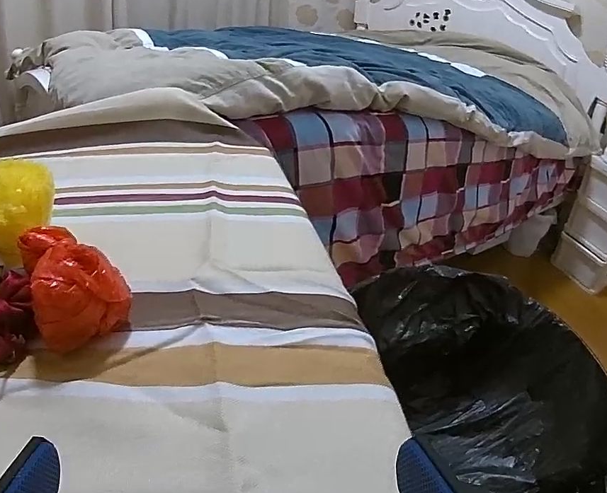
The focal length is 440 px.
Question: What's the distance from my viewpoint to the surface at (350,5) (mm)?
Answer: 2462 mm

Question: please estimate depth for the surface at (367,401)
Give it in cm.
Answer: 17.5 cm

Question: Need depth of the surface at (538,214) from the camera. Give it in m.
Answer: 1.551 m

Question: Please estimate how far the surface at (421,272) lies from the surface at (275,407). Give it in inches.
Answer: 10.6 in

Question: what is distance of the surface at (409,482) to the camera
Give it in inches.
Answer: 3.9 in

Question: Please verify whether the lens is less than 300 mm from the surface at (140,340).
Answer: yes

